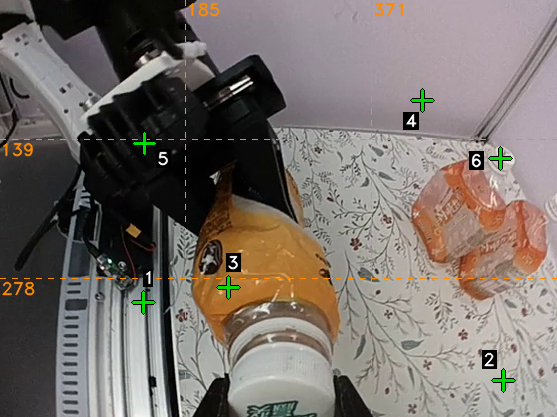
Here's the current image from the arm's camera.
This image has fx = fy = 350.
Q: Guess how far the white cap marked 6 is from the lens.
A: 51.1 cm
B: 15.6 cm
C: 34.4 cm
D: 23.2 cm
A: C
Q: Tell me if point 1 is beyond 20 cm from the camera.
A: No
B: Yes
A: B
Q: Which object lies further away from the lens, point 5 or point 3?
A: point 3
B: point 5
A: A
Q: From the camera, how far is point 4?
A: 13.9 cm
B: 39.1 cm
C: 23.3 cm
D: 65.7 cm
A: D
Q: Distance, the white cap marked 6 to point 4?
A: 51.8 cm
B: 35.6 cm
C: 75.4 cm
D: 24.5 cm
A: B
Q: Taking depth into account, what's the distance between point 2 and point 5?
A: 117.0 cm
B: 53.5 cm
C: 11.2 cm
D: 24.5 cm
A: B
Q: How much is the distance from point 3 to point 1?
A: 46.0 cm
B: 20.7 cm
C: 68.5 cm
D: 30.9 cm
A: D
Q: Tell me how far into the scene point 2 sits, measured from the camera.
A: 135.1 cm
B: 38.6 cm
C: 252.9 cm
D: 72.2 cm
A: B
